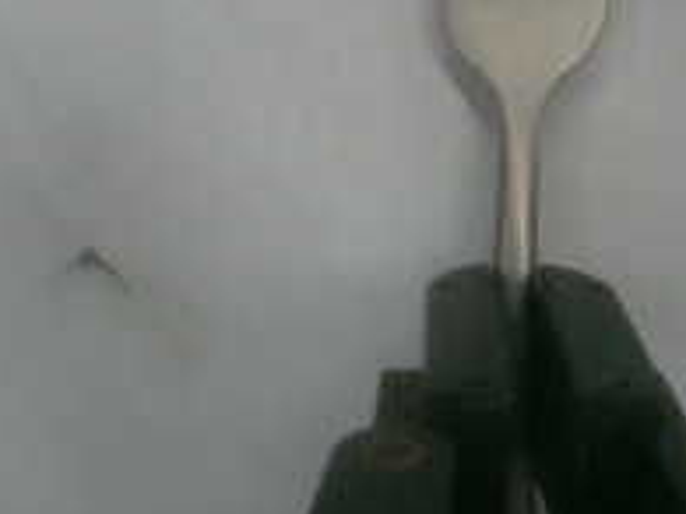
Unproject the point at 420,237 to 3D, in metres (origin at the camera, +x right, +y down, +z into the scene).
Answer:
(0.012, -0.003, 0.116)

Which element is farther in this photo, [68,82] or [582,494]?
[68,82]

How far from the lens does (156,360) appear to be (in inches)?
4.85

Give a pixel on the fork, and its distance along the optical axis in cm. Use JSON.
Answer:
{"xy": [515, 47], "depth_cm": 9.3}

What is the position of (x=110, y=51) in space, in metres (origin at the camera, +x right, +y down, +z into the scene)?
(-0.035, -0.031, 0.123)

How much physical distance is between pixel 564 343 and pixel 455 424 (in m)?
0.015

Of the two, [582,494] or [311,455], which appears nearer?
[582,494]

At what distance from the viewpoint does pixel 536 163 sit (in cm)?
10.7

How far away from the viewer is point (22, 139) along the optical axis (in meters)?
0.125

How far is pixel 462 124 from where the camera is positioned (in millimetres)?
115

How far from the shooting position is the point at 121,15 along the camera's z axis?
0.402 feet

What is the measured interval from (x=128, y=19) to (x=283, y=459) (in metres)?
0.071

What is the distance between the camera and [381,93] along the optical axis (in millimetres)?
117

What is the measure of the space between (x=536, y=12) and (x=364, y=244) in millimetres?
43

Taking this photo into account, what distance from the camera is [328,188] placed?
0.388 ft

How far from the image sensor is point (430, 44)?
11.5cm

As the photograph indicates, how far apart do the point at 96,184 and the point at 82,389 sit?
0.104 ft
